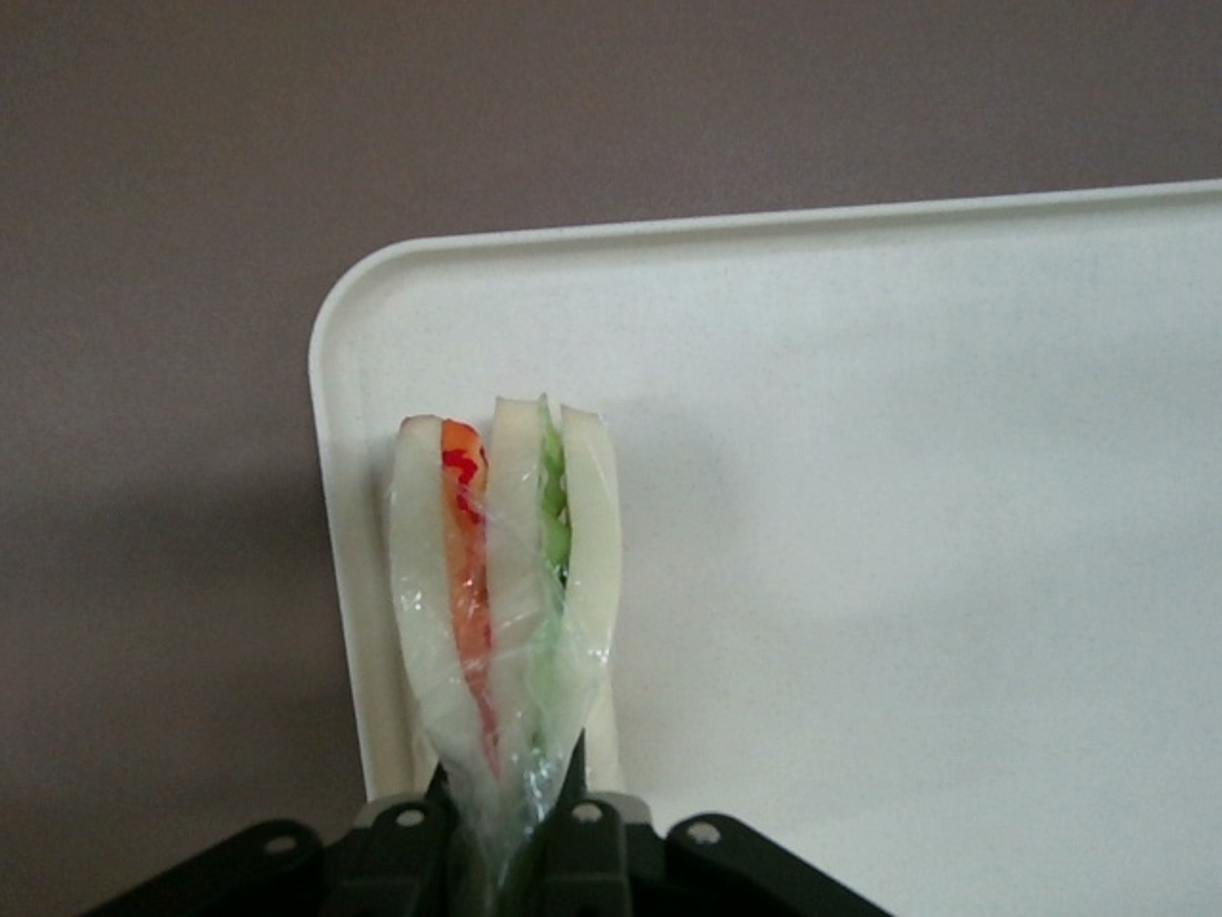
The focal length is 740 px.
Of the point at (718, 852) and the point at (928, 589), the point at (718, 852) is higher.
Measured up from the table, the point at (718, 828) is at 123 millimetres.
